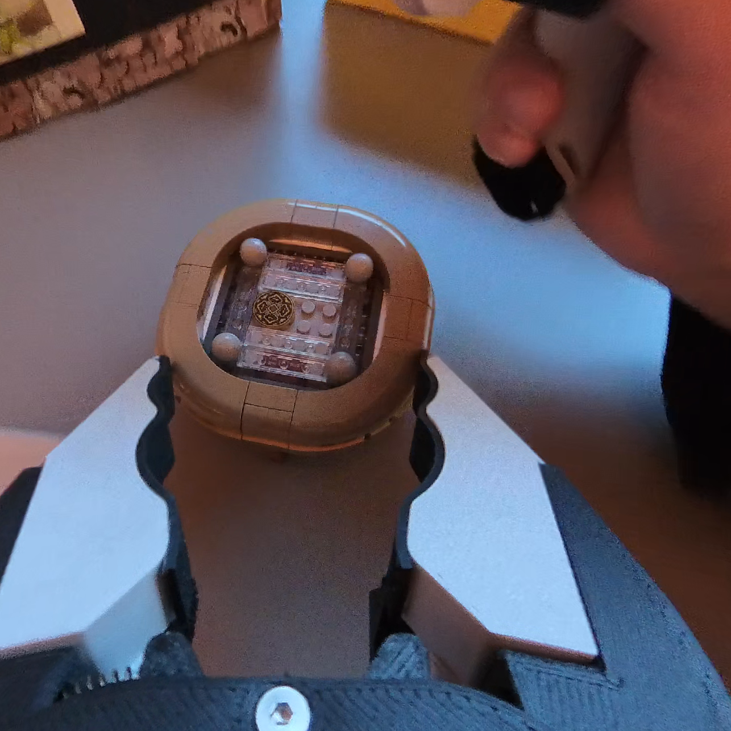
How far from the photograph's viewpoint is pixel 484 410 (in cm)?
11.0

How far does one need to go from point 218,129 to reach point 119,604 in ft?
0.88

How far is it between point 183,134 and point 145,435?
22.8 centimetres

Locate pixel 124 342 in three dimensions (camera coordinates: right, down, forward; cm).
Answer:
(-11.5, -1.0, 20.2)

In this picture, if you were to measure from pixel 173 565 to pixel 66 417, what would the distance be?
0.516 feet

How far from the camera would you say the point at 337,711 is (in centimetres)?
4.8

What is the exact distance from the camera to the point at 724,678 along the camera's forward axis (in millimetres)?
175

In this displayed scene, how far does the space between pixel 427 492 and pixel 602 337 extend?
0.17 meters

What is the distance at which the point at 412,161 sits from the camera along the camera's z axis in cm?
26.3

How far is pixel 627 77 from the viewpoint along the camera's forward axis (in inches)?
5.76

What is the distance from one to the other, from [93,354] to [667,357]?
9.57 inches

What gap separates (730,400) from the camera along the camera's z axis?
168 millimetres

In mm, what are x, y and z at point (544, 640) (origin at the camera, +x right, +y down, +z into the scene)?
(23, 37, 63)

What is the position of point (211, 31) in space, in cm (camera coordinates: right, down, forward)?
(-9.4, -19.4, 27.3)

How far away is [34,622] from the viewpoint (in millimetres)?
54

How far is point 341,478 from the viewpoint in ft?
0.62

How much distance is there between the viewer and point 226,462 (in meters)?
0.18
